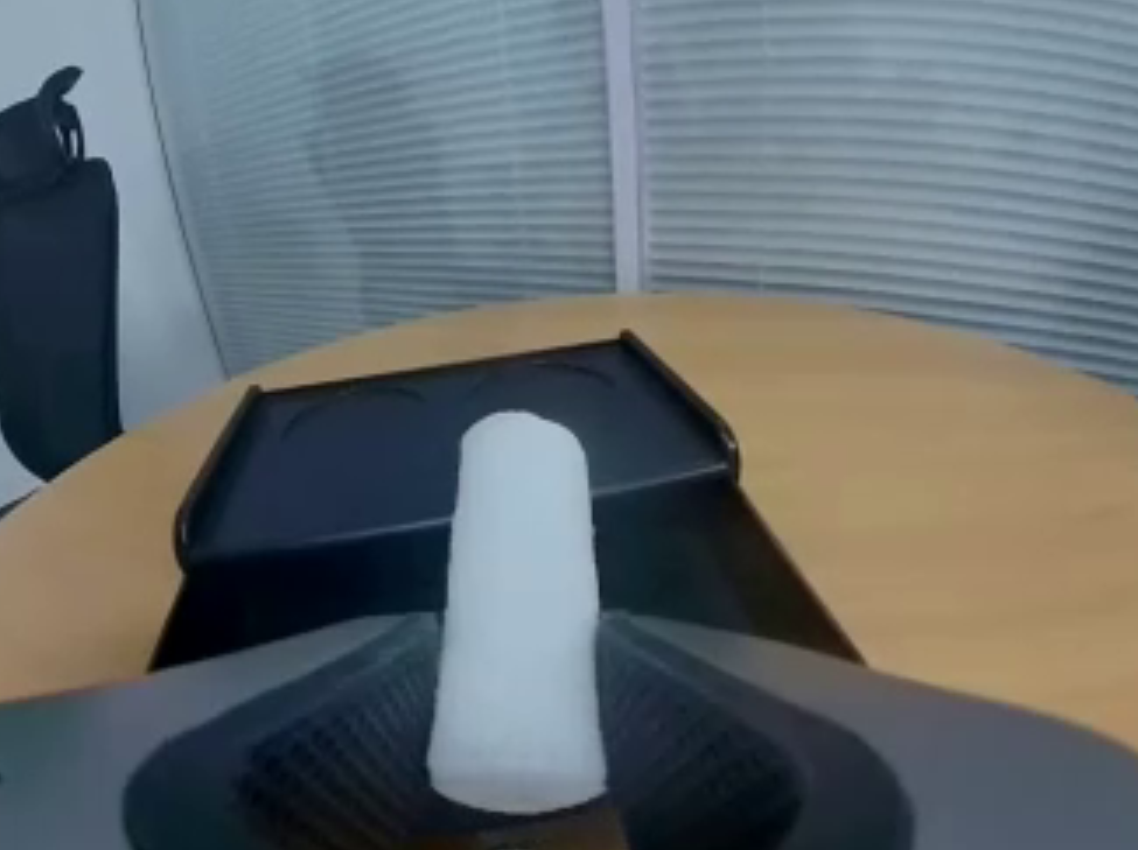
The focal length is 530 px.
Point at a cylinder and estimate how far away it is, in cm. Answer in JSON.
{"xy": [516, 610], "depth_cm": 10.5}
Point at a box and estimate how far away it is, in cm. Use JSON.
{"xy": [439, 466], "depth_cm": 22.6}
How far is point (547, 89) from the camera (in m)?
0.63
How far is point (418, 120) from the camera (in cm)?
72.8
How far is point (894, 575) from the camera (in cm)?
21.8
